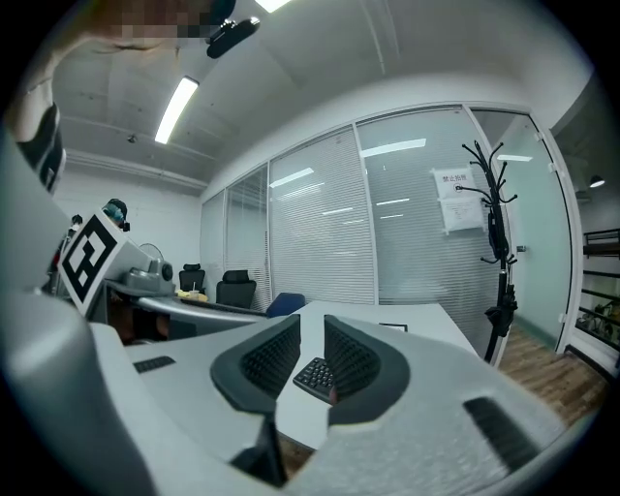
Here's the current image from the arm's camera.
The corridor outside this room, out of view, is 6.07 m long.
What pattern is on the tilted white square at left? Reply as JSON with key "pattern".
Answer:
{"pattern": "black and white blocky marker"}
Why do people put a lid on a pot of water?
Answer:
A lid traps heat so the water boils faster.
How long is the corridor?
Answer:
6.07 m
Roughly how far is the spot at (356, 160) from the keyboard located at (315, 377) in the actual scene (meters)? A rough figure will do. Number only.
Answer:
1.4
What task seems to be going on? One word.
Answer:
Grasping
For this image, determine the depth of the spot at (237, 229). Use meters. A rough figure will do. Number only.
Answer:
2.0
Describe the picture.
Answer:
A gripper's open jaws point at a black keypad on a white table in an office with glass partitions, office chairs and a black coat stand.
